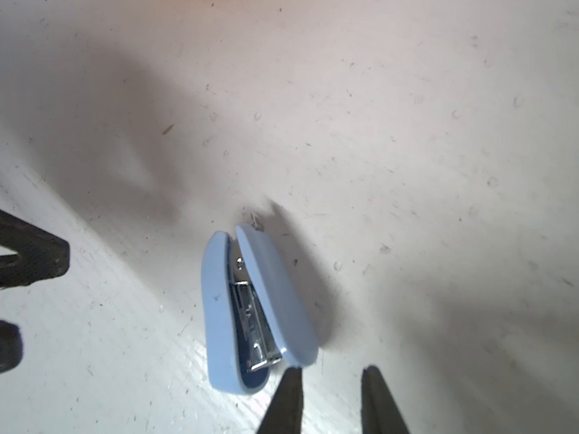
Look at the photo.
Q: How long is it, the blue stapler? Round it. Tell me briefly.
A: Roughly 6cm.
Q: At what distance from the camera does the blue stapler appear? Round it. Tell me briefly.
A: Estimated at 13cm.
